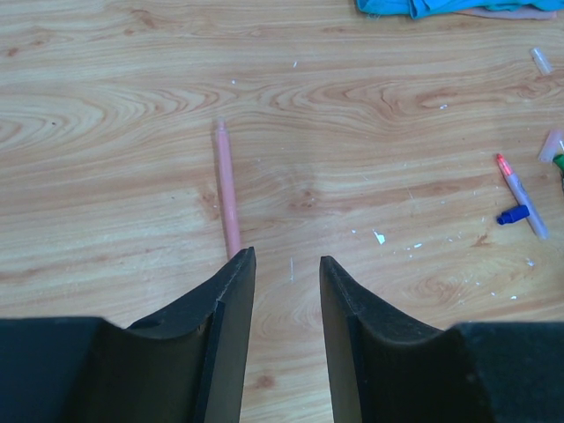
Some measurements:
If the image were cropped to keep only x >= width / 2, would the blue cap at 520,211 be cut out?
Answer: no
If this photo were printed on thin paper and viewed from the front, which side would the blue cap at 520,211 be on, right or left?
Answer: right
